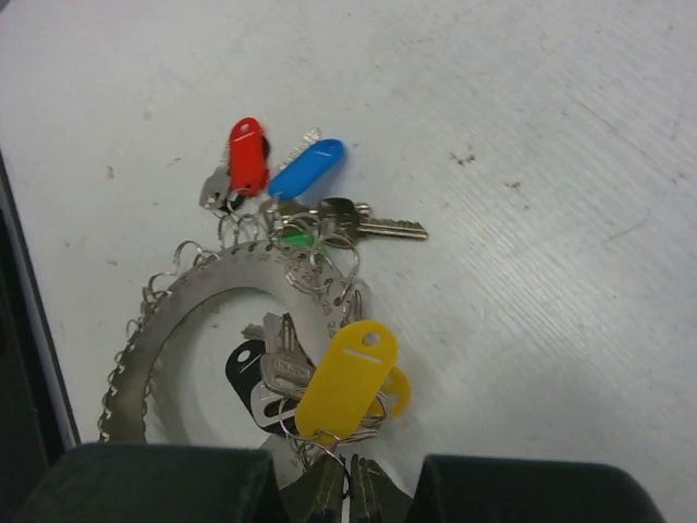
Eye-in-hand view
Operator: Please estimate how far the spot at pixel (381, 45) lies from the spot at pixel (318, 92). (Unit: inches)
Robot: 1.5 inches
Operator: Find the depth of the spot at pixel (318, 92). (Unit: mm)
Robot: 220 millimeters
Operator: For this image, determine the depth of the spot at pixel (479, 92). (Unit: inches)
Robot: 7.2 inches
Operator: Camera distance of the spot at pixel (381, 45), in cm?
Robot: 20.9 centimeters
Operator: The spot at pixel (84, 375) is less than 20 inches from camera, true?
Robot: yes
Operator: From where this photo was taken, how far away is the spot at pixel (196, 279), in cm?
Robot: 20.8 centimeters
